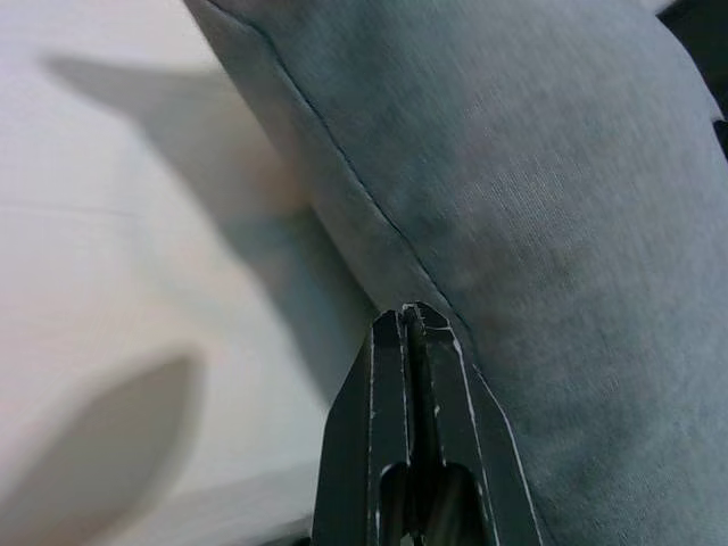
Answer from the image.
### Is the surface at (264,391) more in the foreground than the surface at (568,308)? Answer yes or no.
no

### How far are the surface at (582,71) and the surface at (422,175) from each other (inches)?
2.1

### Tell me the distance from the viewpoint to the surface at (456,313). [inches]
5.6

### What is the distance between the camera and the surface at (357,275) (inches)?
6.7

